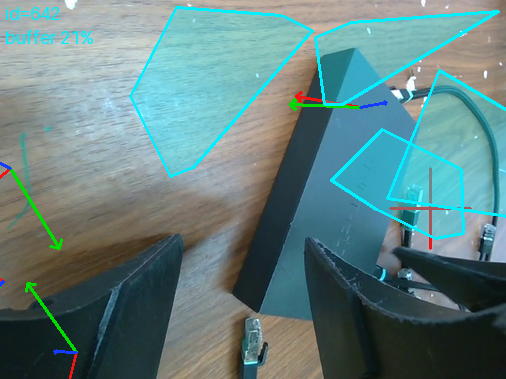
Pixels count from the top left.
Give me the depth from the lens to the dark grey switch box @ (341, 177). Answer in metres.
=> About 0.186 m
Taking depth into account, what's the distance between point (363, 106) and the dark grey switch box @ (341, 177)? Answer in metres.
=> About 0.047 m
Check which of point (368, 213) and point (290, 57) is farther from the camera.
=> Point (368, 213)
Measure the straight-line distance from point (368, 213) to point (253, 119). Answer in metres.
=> About 0.103 m
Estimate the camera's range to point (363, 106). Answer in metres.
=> About 0.189 m
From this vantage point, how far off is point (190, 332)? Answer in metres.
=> About 0.165 m
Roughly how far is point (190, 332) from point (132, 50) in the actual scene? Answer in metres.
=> About 0.141 m
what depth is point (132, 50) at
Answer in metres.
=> About 0.127 m
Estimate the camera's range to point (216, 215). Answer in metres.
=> About 0.165 m
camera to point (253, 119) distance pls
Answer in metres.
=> About 0.170 m
